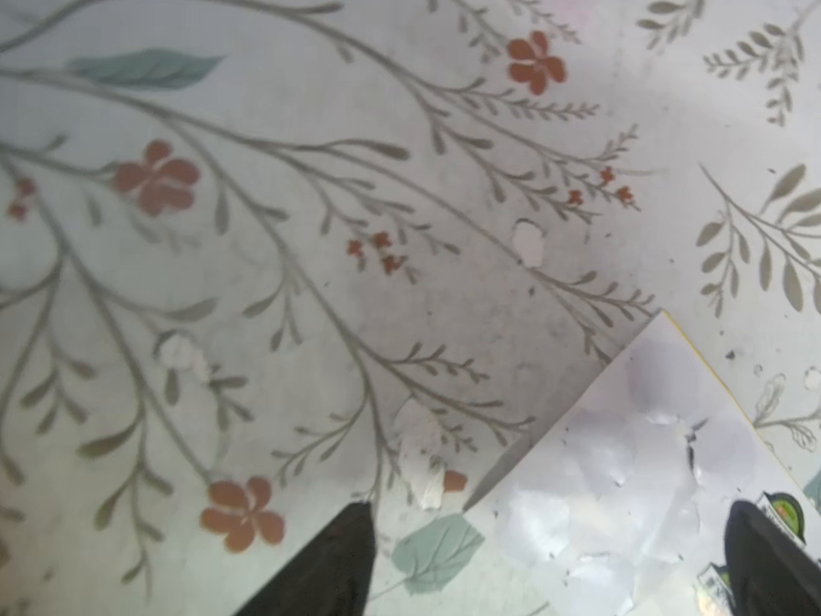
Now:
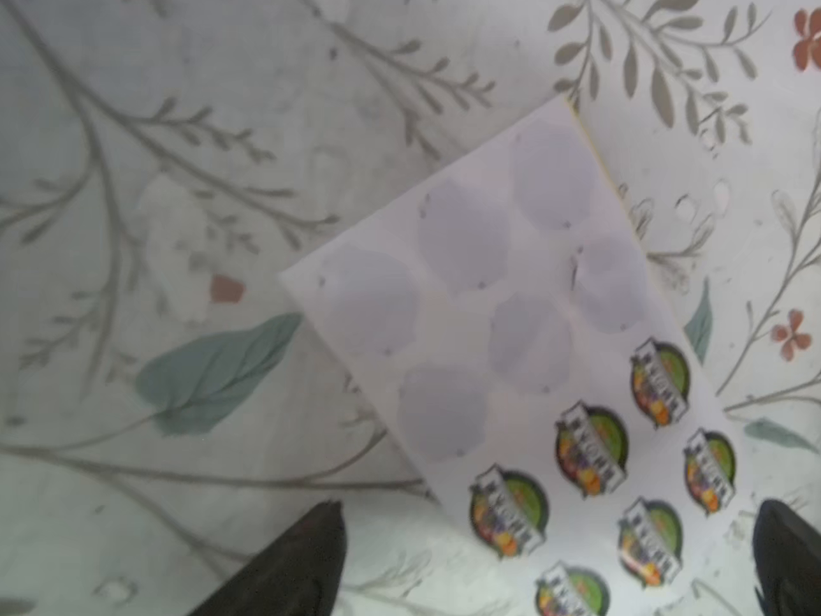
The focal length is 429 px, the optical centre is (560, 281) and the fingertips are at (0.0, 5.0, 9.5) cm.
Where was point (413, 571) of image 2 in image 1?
out of view
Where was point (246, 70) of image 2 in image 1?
[469, 314]
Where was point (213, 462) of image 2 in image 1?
[444, 612]
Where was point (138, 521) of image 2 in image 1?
out of view
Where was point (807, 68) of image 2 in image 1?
out of view
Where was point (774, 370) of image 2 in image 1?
out of view
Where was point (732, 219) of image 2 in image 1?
out of view
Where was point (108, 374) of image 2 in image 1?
[374, 551]
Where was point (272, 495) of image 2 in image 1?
out of view
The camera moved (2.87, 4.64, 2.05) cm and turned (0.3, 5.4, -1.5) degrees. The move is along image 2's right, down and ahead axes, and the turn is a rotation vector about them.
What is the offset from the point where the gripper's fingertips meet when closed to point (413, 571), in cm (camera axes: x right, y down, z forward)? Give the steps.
Same point in image 1: out of view, so can't triangulate
Depth by eye ≈ 10.0 cm
Right of the camera ≈ -3.4 cm
Down from the camera ≈ 6.3 cm
From the fingertips = (right, down, depth) - fingertips = (-3.4, 6.3, 10.0) - (0.0, 5.0, 9.5) = (-3.4, 1.3, 0.5) cm
Between the fingers? maybe
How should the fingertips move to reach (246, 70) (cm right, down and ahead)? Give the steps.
Same point in image 1: (469, 314)
Lens distortion: small
With the camera's turn undone = (469, 314) rotated by (-0.3, -5.4, 1.5) degrees = (425, 314)
Shift in y = 314 - 70 = 244 px
Pixels from centre = 314 - 281 = 33 px
Depth = (focal length × move down - pixels from centre × move ahead) / shift = (429 × 4.64 - 33 × 2.05) / 244 = (1990.56 - 67.65) / 244 = 1922.91 / 244 = 7.9 cm
Right of the camera ≈ -5.8 cm
Down from the camera ≈ -3.6 cm
From the fingertips = (right, down, depth) - fingertips = (-5.8, -3.6, 7.9) - (0.0, 5.0, 9.5) = (-5.8, -8.6, -1.6) cm
Between the fingers? no
